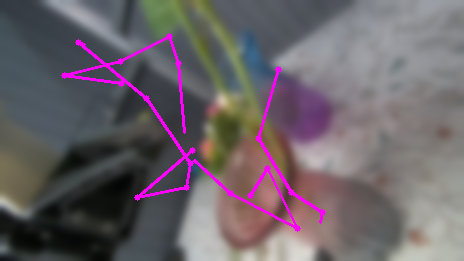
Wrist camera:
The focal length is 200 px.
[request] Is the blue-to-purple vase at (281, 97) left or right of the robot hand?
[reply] I'd say right.
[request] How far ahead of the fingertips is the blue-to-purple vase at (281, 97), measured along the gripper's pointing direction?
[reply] Roughly 11 inches.
